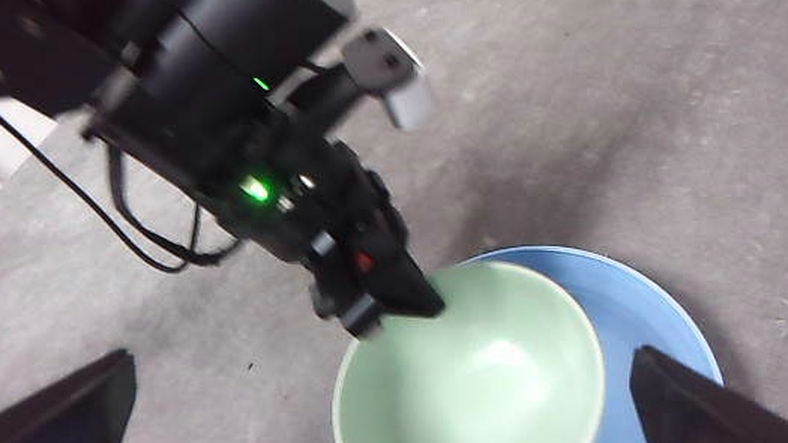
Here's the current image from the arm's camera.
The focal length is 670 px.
Input: quick one: does the bowl at (470, 397) move right or left to get to the plate at (610, 283)?
Options: left | right
Output: right
Input: Looking at the photo, should the gripper move up or down to increase its distance from the bowl at (470, 397)?
Options: down | up
Output: up
Input: Toward the bowl at (470, 397) in the image: is the plate at (610, 283) moved up or down?
Options: up | down
Output: down
